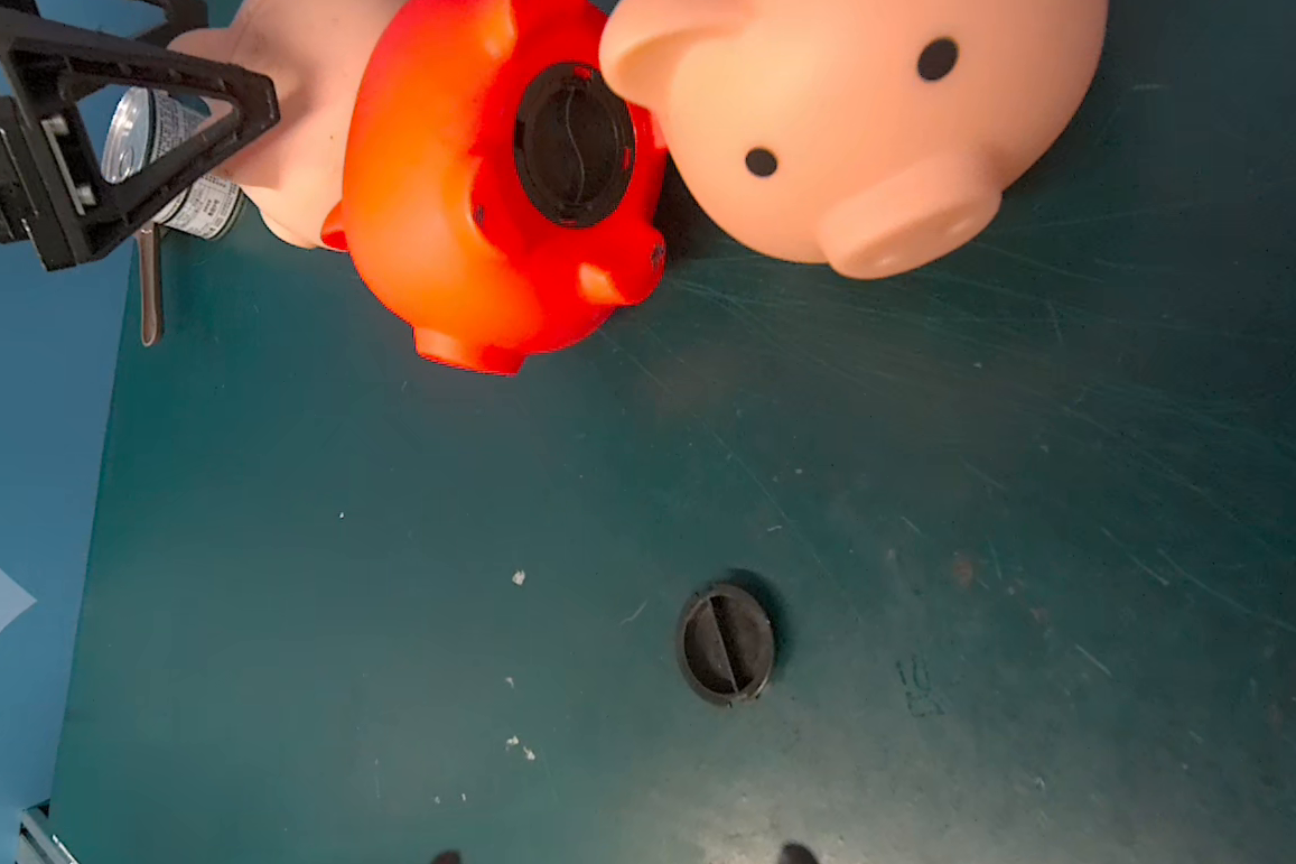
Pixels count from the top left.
Determine the physical width of the loose cap. I need it in inches. Just the number. 1.3
Which has the larger depth value, the loose cap or the table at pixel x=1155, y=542? loose cap
